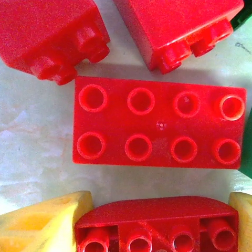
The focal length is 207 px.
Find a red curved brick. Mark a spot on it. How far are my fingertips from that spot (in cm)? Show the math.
Where the fingertips would meet: at (158, 190), depth ≈ 9.5 cm
Red curved brick: at (156, 217), depth ≈ 7.0 cm
Ahead = object depth - fingertip depth = 7.0 - 9.5 = -2.5 cm
Right of the fingertips ≈ -0.1 cm
Down from the fingertips ≈ 0.2 cm
Straight-line distance = √(ahead² + right² + down²) = √((-2.5)² + (-0.1)² + 0.2²) = 2.5 cm
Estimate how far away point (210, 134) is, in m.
0.07
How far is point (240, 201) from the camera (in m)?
0.08
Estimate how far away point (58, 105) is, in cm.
9.1
